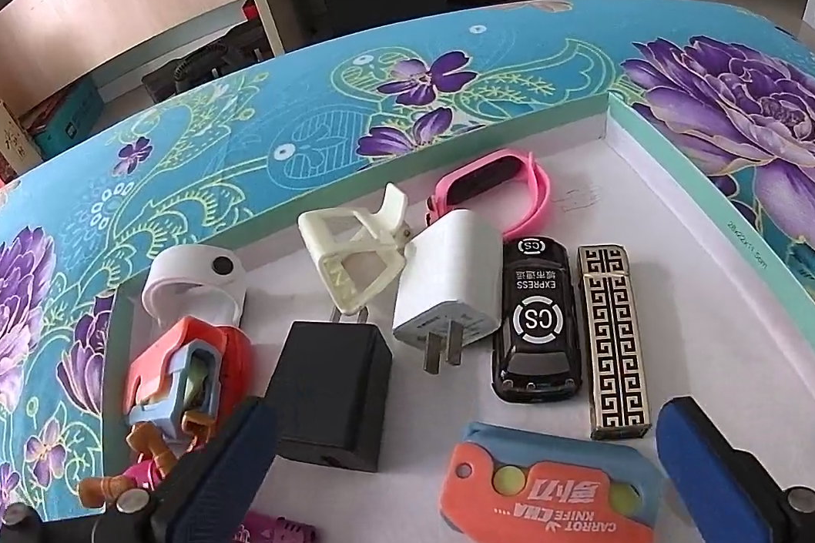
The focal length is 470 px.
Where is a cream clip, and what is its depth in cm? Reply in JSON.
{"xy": [355, 252], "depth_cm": 18.7}
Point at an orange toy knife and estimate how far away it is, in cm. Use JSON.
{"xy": [551, 498], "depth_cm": 13.3}
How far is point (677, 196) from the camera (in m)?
0.217
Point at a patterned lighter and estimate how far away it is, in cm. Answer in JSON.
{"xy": [613, 340], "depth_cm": 16.9}
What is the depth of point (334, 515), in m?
0.157
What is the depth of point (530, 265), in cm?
18.4
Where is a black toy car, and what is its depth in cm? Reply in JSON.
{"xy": [536, 325], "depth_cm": 16.3}
